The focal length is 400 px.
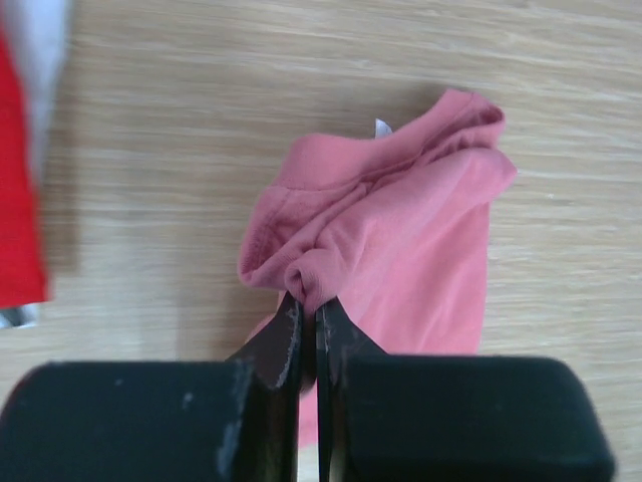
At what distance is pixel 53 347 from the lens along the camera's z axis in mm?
274

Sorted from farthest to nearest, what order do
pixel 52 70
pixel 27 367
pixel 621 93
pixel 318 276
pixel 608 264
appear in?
pixel 608 264 → pixel 621 93 → pixel 27 367 → pixel 52 70 → pixel 318 276

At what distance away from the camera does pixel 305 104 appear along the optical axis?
267mm

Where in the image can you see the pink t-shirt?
[401, 241]

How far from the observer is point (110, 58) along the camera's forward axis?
238 mm

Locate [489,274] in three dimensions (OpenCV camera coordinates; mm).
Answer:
(140, 26, 329)

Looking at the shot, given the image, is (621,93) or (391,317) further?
(621,93)

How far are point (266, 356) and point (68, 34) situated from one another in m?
0.252

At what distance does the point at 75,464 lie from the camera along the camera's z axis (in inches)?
1.14

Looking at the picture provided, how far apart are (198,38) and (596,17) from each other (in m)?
0.290

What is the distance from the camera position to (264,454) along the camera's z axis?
0.047 m

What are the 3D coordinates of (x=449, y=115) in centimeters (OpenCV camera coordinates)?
(8.3, -8.3, 25.5)

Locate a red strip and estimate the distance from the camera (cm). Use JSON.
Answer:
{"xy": [18, 192], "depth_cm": 21.4}

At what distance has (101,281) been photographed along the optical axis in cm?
27.0

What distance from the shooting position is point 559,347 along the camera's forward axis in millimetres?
364

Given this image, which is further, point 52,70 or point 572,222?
point 572,222

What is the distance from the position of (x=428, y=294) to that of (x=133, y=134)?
0.733ft

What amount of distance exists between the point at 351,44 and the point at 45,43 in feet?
0.598

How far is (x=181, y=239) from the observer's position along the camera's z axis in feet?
0.896
